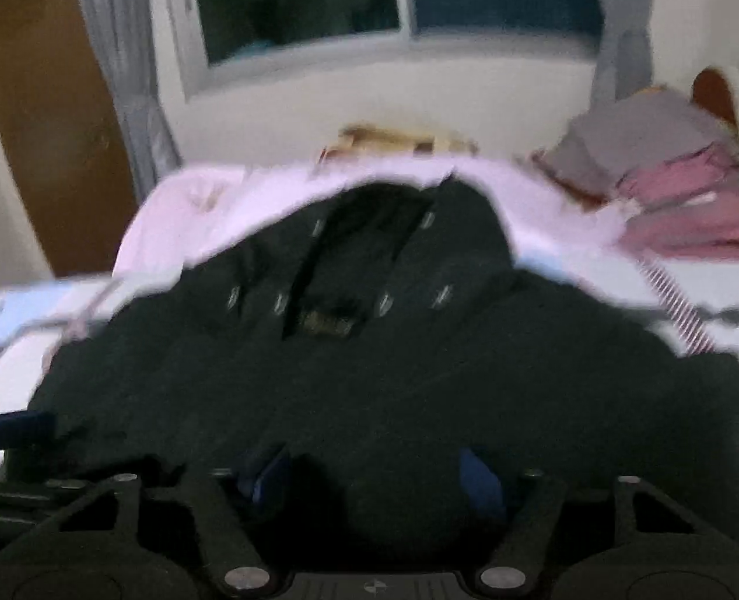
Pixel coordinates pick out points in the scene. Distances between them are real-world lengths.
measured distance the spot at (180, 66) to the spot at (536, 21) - 1.35 m
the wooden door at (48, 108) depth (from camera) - 1.45 m
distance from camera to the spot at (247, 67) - 1.46 m
